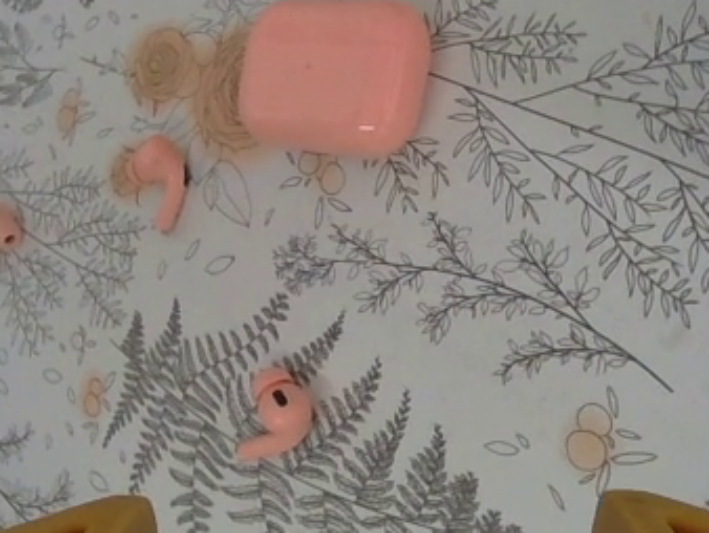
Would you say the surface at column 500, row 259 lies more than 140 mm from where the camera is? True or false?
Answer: true
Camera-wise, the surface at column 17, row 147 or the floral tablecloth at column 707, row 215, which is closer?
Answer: the floral tablecloth at column 707, row 215
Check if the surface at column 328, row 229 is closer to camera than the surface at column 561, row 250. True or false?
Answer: false
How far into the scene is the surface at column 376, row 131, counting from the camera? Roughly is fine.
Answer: ~220 mm
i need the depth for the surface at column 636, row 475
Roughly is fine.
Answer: ~194 mm
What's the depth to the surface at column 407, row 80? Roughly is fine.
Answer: ~218 mm
